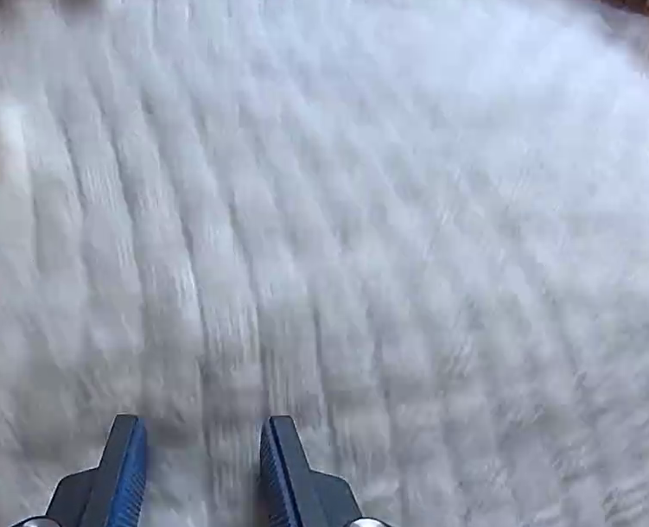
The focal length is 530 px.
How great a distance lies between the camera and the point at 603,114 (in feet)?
0.867

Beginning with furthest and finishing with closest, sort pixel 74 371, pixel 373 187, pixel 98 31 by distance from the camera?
1. pixel 98 31
2. pixel 373 187
3. pixel 74 371

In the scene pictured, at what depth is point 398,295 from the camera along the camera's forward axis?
16.6 centimetres

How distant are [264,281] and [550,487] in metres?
0.106

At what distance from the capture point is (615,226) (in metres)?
0.211

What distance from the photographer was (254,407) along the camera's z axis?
0.437 ft

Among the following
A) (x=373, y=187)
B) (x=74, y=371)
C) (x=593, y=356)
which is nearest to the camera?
(x=74, y=371)

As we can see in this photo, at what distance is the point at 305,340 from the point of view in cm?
14.9

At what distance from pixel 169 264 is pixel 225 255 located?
0.018 meters

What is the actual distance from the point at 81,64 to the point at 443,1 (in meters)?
0.240

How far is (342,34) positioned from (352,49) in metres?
0.012

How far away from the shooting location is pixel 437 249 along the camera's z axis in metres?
0.182

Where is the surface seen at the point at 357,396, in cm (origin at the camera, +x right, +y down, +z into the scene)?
(1.0, 3.6, 14.1)

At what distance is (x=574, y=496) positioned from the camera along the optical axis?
0.132 m

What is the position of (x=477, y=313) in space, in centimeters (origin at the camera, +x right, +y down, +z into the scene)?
(5.0, 1.5, 16.7)

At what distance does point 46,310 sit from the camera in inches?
5.44

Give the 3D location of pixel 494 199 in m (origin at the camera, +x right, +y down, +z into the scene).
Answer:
(0.069, -0.026, 0.205)

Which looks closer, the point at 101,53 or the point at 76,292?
the point at 76,292

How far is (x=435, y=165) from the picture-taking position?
0.700 ft

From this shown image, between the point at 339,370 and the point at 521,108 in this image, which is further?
the point at 521,108

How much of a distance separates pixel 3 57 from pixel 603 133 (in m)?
0.315

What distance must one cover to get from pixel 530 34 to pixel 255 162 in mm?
238
